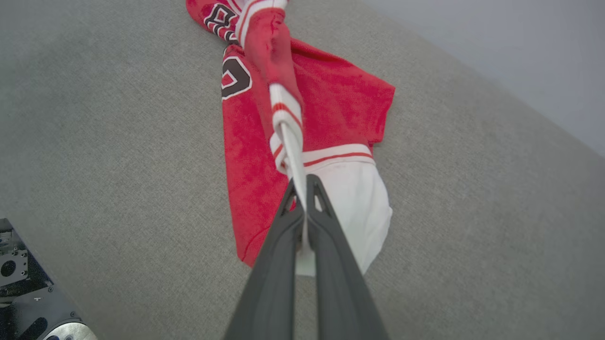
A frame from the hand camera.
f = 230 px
Camera distance of the surface at (103, 203)?
Answer:
approximately 201 millimeters
Estimate the true distance between the surface at (223, 199) and the surface at (461, 25).
Answer:
approximately 519 millimeters
Would you say the surface at (249, 160) is behind the surface at (461, 25), depth-wise, from the camera's view?
Answer:
no
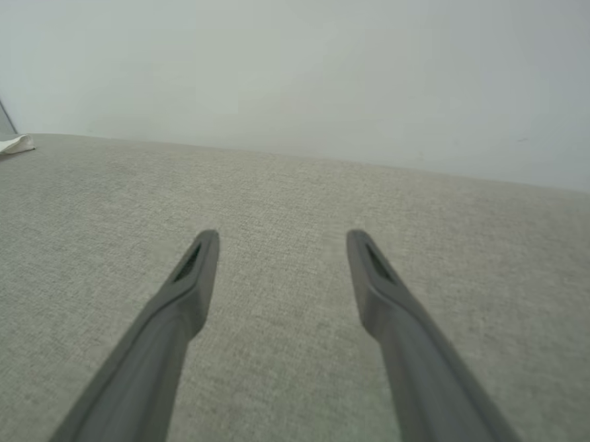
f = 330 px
Camera distance of the pale wall near (319, 72)?
Answer:
approximately 433 millimeters
Estimate the true distance between the pale wall near (319, 72) and the surface at (101, 247).
Answer:
approximately 358 millimeters
Would you say the surface at (300, 224) is behind the surface at (147, 18), depth-wise, from the camera's view?
Answer:
no
